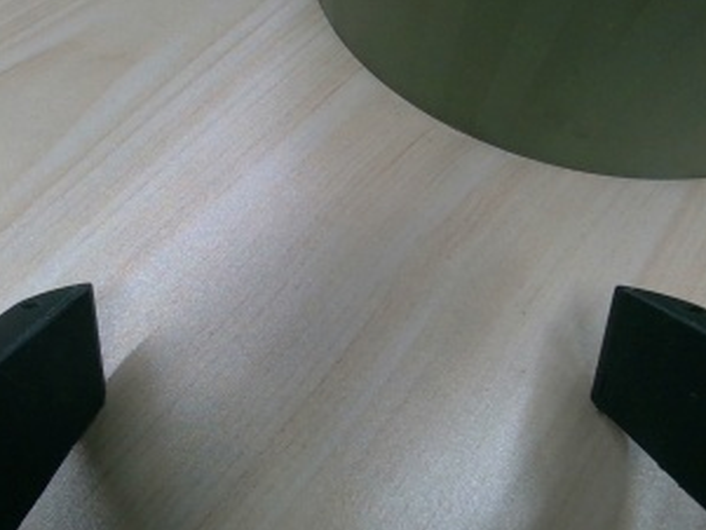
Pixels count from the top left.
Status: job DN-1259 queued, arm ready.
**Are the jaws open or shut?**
The jaws are open.

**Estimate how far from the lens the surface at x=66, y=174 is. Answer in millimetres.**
113 millimeters

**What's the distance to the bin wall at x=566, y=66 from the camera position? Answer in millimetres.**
103 millimeters

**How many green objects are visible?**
There is one green object, with a curved edge.

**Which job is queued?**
The queued job is DN-1259.

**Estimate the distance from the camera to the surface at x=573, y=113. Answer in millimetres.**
112 millimeters

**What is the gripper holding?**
The gripper isn't holding anything.

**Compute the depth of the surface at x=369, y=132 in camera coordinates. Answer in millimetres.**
127 millimeters

